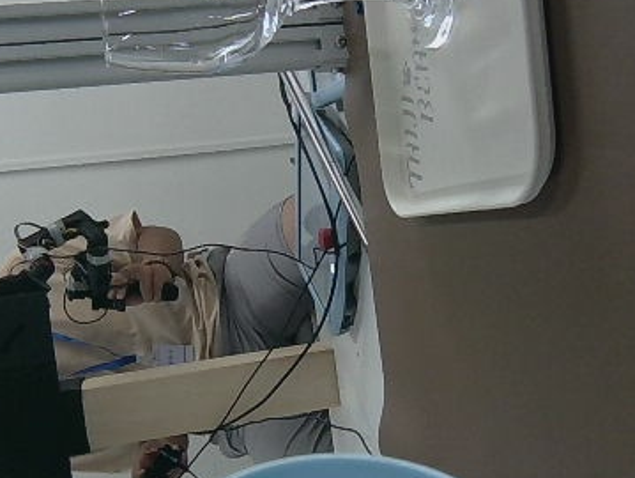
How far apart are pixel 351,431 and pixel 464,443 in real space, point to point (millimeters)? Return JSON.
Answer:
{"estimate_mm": 641}
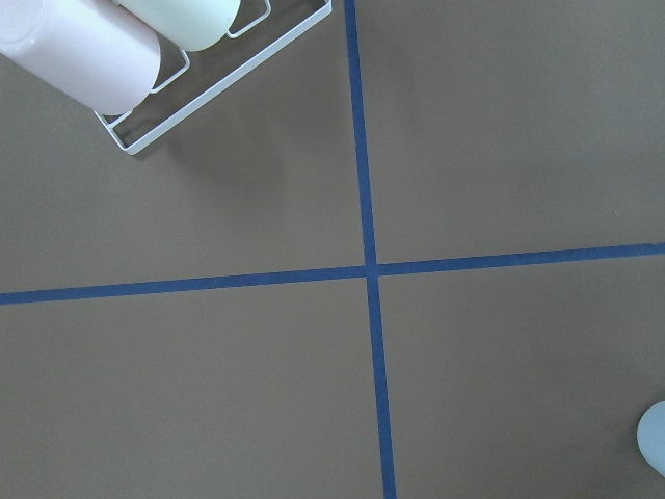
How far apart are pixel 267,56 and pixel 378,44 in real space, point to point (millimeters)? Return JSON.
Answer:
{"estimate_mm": 100}
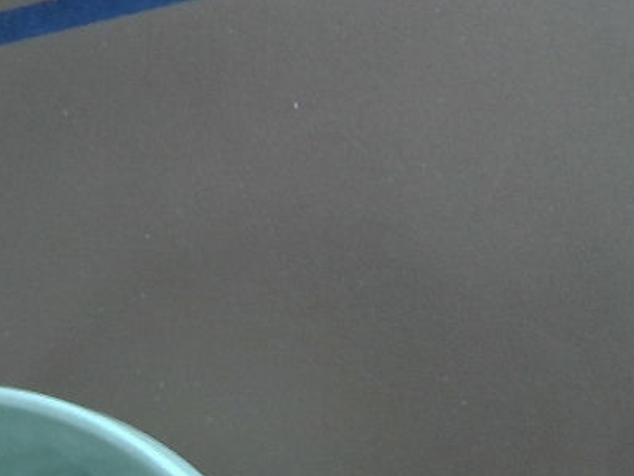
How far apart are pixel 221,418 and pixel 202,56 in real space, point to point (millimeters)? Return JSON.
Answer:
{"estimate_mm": 96}
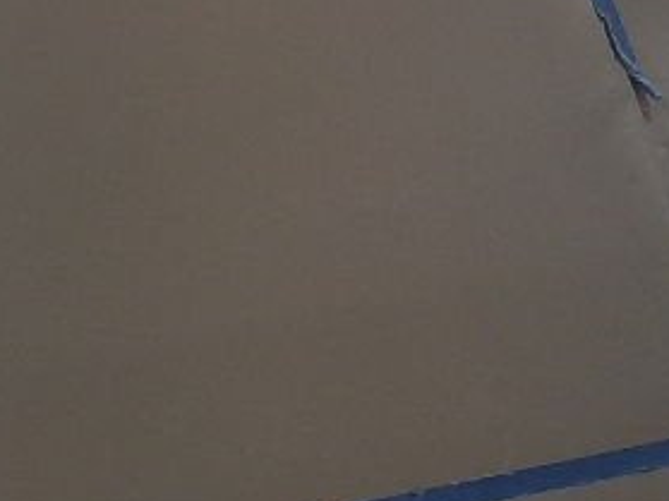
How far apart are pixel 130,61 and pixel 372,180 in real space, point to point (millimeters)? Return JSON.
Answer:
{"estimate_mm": 128}
